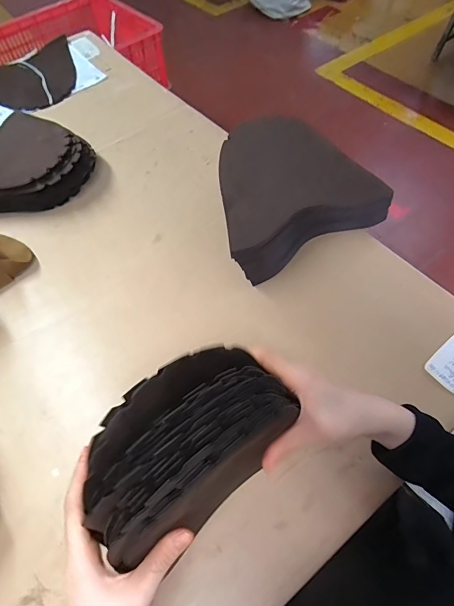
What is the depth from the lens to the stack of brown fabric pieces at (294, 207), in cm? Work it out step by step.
Edges: (231, 257), (382, 181)
Actual size parallel to the image plane ~ 25.3 cm
Apparent size = sqrt((382 - 231)**2 + (257 - 181)**2) = 169 px
Focal length ~ 380 px
Depth = focal length * actual size / apparent size = 380 * 25.3 / 169 = 56.9 cm
